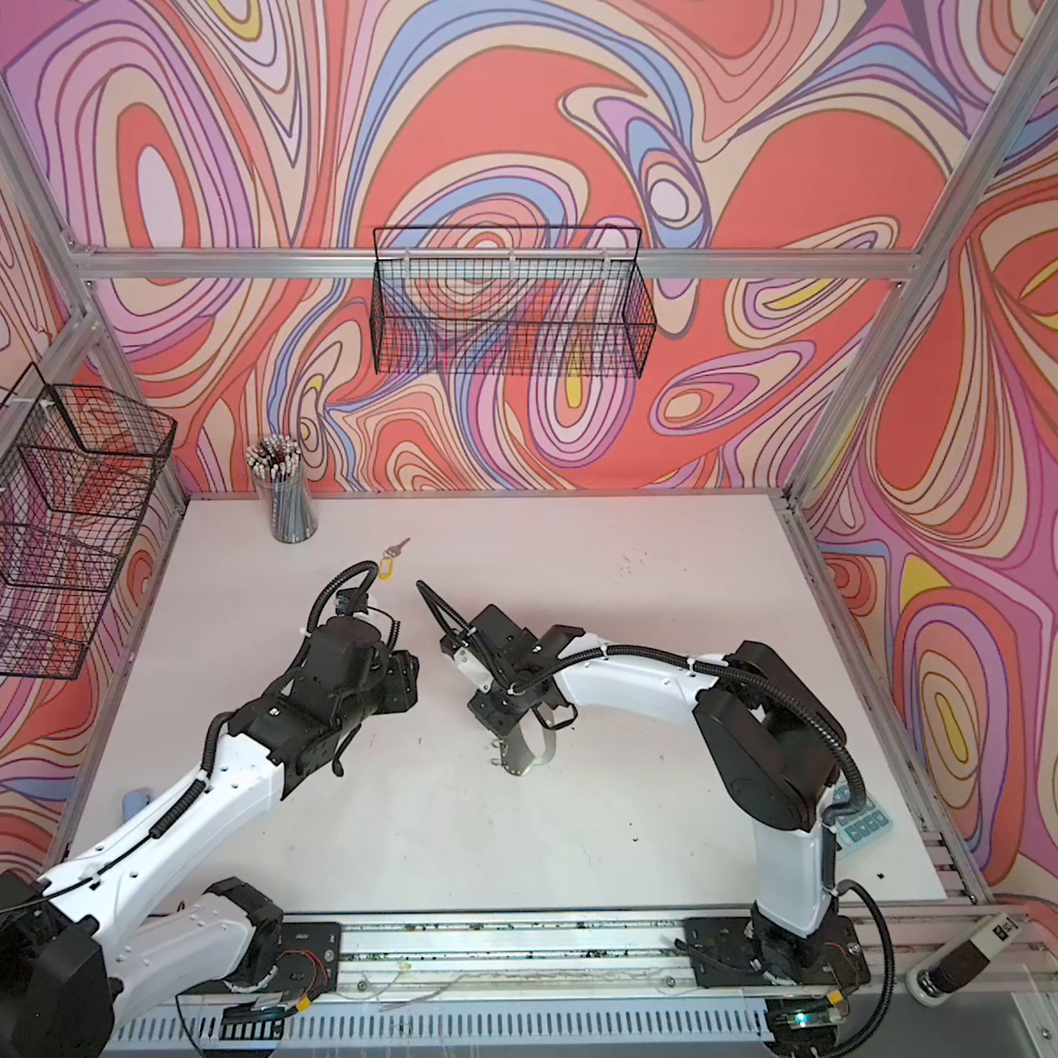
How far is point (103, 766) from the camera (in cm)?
90.8
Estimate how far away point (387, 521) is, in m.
1.251
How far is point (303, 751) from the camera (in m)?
0.576
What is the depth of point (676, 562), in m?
1.140
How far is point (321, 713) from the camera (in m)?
0.615
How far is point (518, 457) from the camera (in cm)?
123.2
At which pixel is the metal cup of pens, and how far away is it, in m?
(278, 464), 1.036 m
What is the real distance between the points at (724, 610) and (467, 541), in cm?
45.9
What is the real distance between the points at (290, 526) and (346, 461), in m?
0.177
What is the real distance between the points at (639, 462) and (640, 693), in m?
0.743
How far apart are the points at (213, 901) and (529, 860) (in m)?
0.384
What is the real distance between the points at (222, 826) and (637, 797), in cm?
57.4
